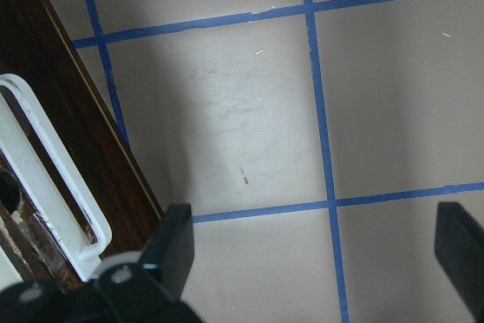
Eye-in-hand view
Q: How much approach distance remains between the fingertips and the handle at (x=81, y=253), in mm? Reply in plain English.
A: 150 mm.
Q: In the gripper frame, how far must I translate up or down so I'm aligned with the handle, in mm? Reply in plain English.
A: Around 111 mm down, I think.
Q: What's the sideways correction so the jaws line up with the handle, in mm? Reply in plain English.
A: That's 182 mm left.
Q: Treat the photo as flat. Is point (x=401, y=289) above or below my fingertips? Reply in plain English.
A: Point (x=401, y=289) appears below the fingertips in the photo.
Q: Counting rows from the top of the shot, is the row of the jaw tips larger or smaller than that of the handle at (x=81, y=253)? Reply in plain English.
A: The row number is smaller for the jaw tips.
